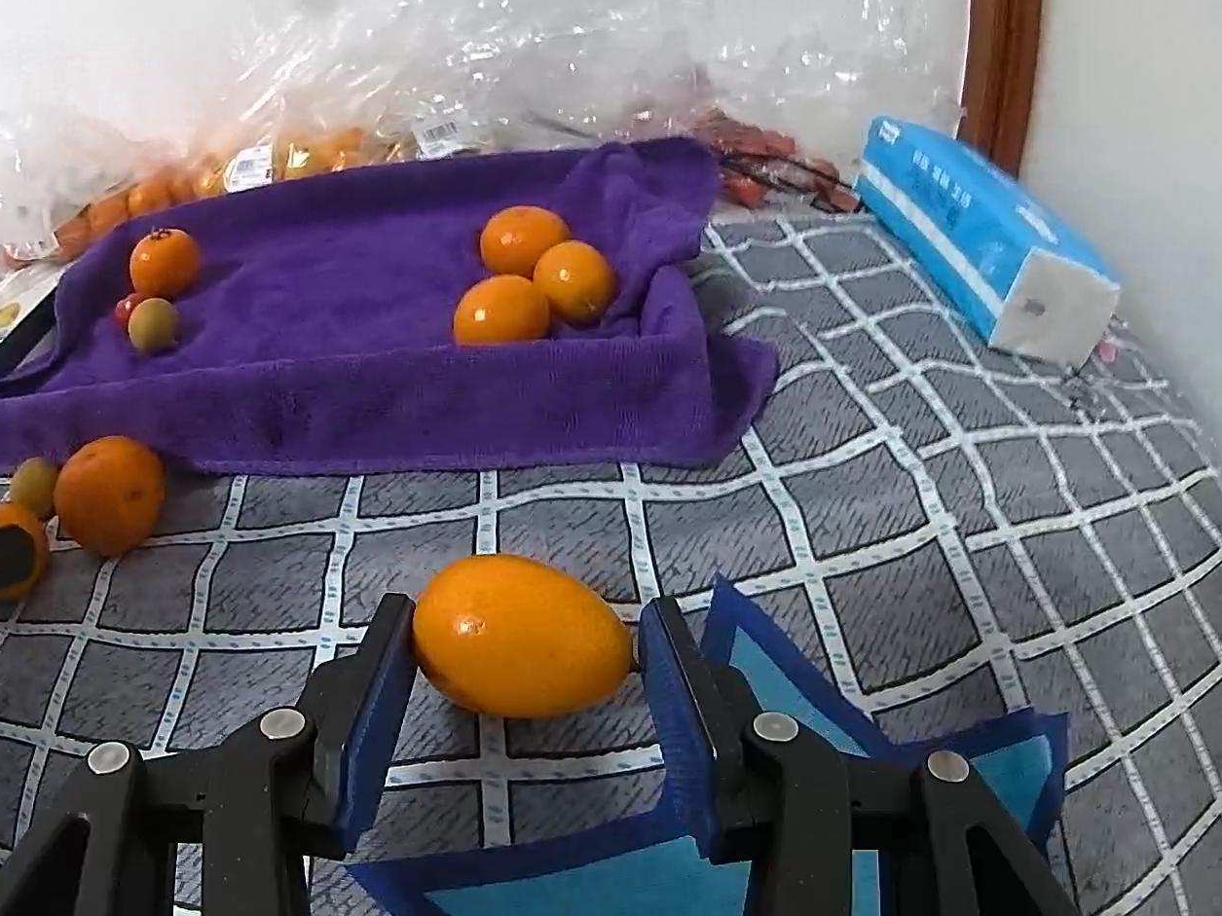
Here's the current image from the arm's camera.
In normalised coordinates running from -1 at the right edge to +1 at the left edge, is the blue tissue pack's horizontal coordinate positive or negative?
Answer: negative
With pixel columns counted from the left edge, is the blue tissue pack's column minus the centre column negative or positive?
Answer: positive
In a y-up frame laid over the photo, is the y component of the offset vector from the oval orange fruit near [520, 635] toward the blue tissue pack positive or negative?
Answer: positive
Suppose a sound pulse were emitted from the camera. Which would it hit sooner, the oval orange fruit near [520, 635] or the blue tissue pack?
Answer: the oval orange fruit
